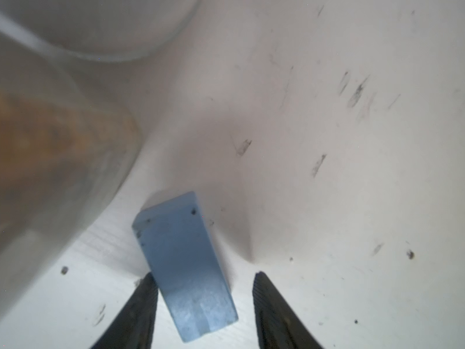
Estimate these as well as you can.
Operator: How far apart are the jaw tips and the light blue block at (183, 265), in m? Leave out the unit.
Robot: 0.019
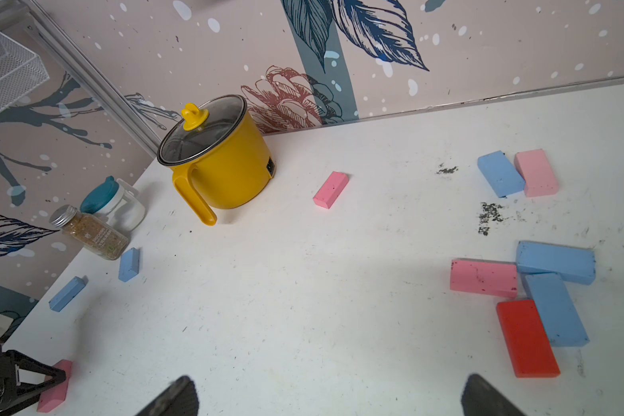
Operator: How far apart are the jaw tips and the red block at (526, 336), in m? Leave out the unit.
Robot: 0.228
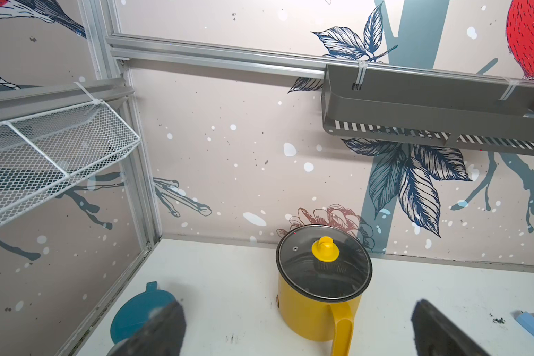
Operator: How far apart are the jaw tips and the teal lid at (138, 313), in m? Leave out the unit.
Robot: 0.370
